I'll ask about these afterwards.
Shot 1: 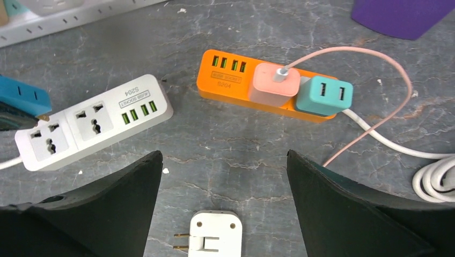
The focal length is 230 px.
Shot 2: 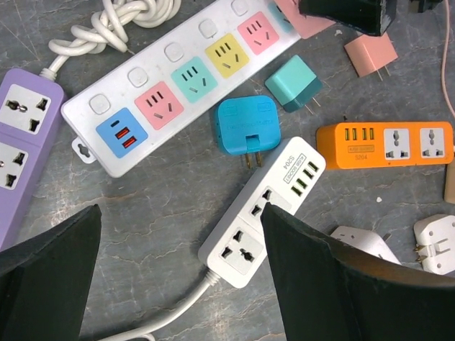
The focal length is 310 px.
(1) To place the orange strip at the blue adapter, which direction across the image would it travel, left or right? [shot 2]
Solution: Left
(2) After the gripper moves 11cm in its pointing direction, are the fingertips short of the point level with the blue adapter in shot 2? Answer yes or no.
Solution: Yes
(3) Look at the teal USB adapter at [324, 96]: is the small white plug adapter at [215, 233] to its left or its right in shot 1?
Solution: Left
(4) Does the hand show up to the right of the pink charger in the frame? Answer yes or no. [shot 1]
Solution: No
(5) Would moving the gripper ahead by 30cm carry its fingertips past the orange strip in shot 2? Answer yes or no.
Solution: Yes
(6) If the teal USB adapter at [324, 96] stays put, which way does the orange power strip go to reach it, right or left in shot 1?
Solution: Right
